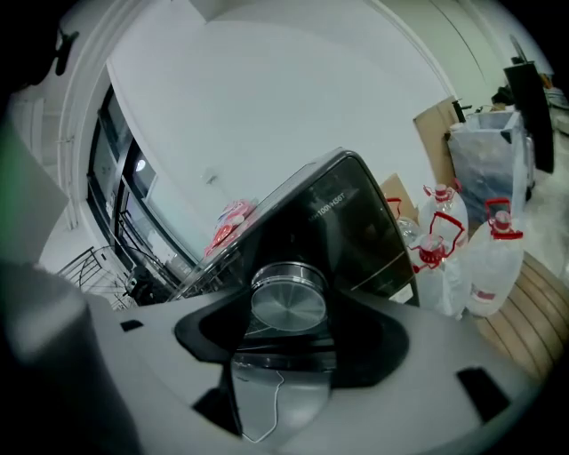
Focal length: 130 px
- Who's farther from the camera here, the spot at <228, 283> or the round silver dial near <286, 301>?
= spot at <228, 283>
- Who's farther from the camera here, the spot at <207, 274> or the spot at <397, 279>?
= spot at <207, 274>
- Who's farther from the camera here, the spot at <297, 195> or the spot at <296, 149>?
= spot at <296, 149>
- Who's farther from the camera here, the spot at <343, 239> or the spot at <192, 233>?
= spot at <192, 233>
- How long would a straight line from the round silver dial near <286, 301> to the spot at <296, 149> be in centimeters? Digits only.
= 79.5
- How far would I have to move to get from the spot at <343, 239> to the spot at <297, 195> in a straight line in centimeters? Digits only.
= 4.3
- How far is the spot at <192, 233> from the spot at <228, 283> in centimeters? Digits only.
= 172.5
